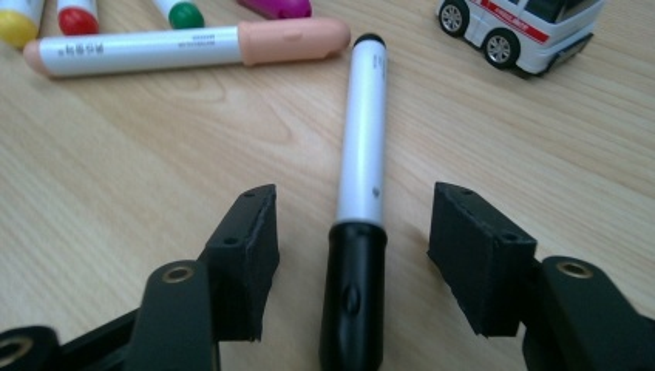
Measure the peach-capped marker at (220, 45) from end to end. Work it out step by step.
Real span ≈ 13.5 cm
Edges: (25, 58), (349, 37)
Apparent span = √((349 − 25)² + (58 − 37)²) = 325 px
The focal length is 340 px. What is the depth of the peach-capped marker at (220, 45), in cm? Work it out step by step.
Distance from the camera = focal length × real span / apparent span = 340 × 13.5 / 325 = 14.1 cm
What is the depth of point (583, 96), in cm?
14.1
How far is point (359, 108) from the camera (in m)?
0.124
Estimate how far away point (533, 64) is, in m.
0.136
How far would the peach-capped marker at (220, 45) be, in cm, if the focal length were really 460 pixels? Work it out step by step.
Distance from the camera = focal length × real span / apparent span = 460 × 13.5 / 325 = 19.1 cm
